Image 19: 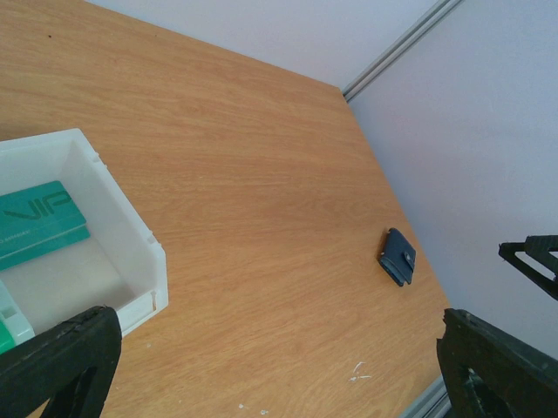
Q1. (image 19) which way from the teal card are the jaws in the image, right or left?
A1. right

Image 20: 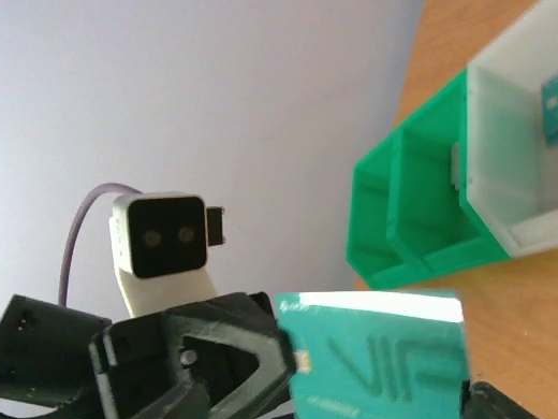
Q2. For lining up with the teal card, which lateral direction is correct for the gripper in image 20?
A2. right

